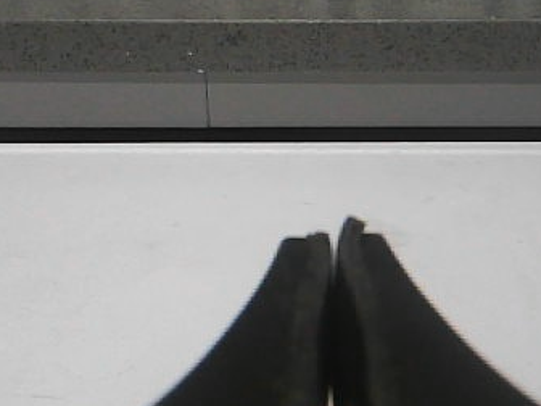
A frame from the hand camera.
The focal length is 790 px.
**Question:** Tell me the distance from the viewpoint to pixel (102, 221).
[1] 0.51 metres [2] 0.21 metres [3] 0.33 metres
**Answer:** [1]

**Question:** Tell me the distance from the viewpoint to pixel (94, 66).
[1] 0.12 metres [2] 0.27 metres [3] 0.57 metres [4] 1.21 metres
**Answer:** [3]

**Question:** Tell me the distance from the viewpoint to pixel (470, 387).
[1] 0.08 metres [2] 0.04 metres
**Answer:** [1]

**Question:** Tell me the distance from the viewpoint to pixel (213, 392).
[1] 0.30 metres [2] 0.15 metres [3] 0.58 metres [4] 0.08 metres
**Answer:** [4]

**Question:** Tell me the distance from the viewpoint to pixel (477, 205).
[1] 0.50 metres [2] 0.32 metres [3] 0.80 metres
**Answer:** [1]

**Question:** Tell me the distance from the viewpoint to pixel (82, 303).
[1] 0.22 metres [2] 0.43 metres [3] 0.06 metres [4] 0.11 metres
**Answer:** [2]

